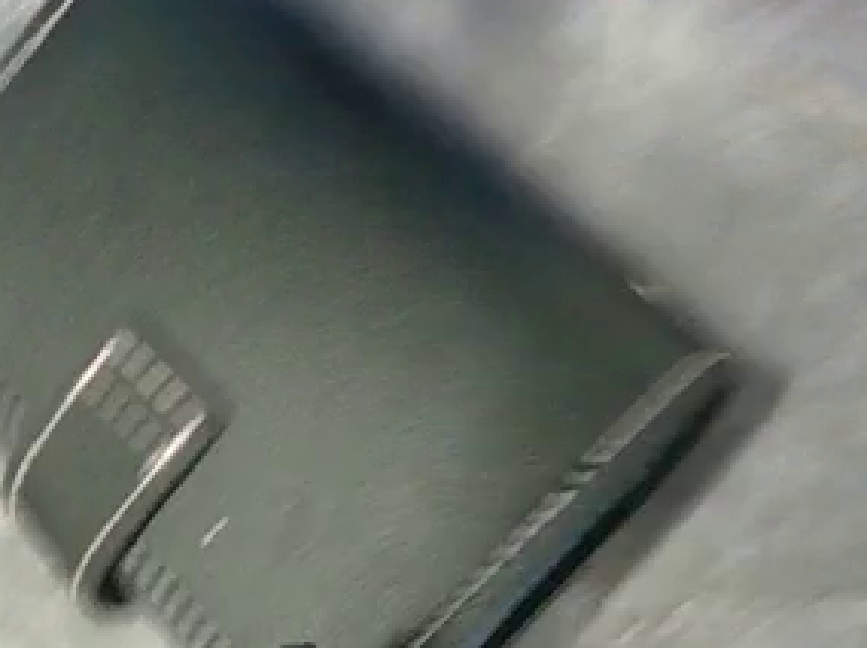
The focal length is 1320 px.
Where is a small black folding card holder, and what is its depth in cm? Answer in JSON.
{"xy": [339, 393], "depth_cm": 16.4}
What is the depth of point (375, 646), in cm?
16.1
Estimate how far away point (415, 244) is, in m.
0.164
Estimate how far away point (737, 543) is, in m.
0.162
